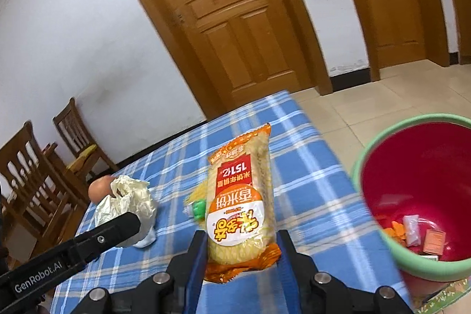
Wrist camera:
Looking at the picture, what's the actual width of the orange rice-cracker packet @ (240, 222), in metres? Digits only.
0.040
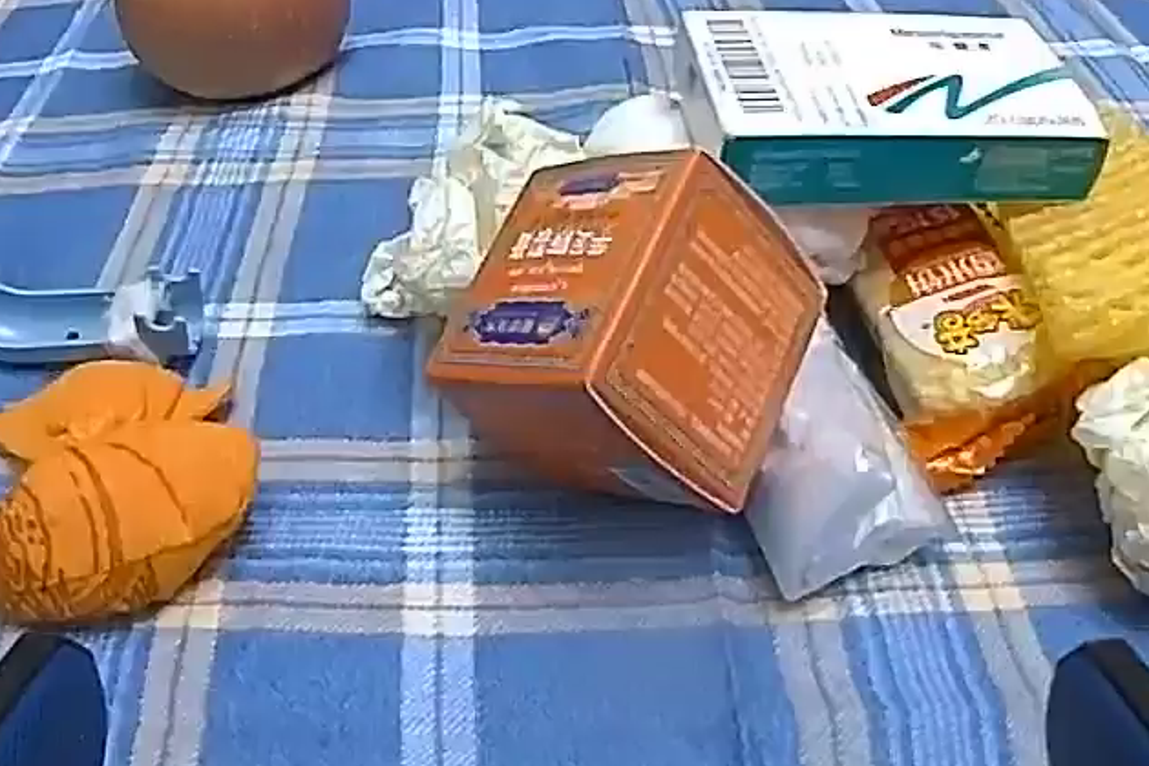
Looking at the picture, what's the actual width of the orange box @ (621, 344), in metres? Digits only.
0.059
